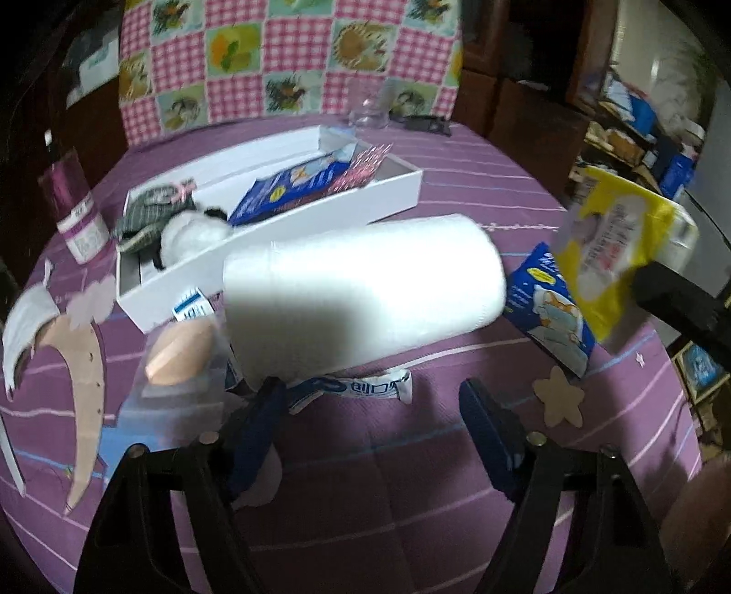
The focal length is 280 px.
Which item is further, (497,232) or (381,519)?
(497,232)

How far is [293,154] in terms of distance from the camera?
324 millimetres

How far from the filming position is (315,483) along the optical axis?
0.115 m

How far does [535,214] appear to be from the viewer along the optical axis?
0.293 m

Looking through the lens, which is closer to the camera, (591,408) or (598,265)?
(598,265)

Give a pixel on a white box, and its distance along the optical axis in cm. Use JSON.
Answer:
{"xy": [384, 197], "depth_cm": 22.5}

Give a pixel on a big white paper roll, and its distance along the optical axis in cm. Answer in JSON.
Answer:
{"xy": [361, 293], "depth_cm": 12.0}

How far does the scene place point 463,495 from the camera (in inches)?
4.52

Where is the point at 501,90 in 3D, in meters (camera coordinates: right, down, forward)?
(0.309, -0.513, 0.463)

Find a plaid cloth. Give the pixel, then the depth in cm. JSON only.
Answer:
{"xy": [151, 215], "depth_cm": 16.0}

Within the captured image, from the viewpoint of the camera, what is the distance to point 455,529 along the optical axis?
103 millimetres

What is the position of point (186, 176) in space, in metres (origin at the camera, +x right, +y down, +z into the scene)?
(-0.217, -0.153, 0.249)

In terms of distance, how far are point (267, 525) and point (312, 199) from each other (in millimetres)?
218

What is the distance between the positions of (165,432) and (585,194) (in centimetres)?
25.6

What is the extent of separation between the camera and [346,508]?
0.109 meters

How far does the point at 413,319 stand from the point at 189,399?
122 millimetres

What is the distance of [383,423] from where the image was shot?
0.453 feet

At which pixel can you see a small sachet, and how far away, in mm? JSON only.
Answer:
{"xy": [361, 389], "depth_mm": 131}

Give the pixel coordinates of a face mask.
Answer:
[28, 320]

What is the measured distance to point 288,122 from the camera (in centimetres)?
44.2

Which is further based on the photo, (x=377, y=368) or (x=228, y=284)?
(x=377, y=368)

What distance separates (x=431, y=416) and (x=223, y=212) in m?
0.219

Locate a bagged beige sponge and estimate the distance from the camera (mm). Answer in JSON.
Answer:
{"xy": [183, 352], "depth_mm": 138}
